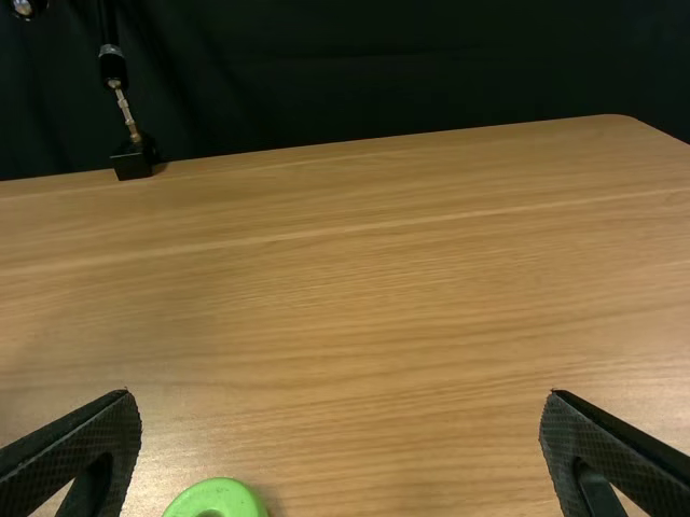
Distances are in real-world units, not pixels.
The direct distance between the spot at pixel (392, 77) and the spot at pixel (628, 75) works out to 0.375 m.
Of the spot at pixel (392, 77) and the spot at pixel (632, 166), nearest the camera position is the spot at pixel (632, 166).
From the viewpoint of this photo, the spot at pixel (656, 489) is 0.061 m away.
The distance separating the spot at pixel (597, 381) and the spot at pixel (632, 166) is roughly 0.334 m.
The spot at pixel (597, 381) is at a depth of 0.256 m.
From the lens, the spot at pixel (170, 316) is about 0.336 m away.
